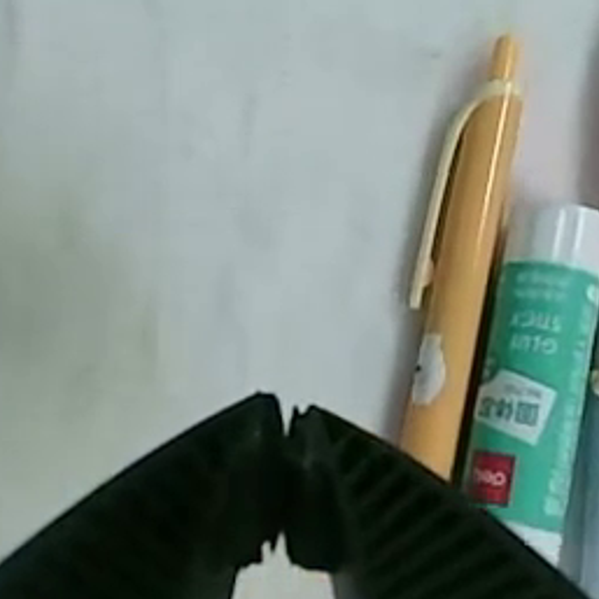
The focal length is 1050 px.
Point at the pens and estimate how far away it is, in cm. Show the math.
Position in the image: (460, 252)
Endpoints: (419, 246), (497, 260)
Span in pixels = sqrt((497 - 419)^2 + (260 - 246)^2) = 79 px
Physical span: about 1.8 cm
Depth = focal length * physical span / span in pixels = 1050 * 1.8 / 79 = 23.9 cm
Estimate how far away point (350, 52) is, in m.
0.240
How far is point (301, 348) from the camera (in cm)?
22.8
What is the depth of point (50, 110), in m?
0.230
